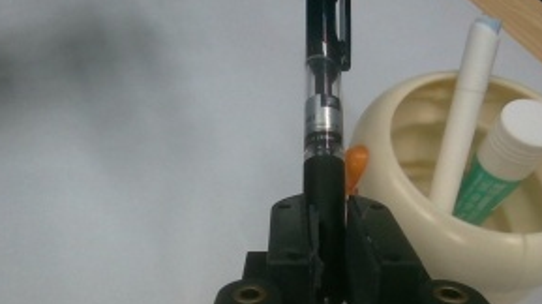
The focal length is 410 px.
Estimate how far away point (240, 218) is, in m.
0.25
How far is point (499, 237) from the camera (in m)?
0.14
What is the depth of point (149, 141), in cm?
27.8
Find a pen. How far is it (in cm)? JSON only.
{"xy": [323, 128], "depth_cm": 12.1}
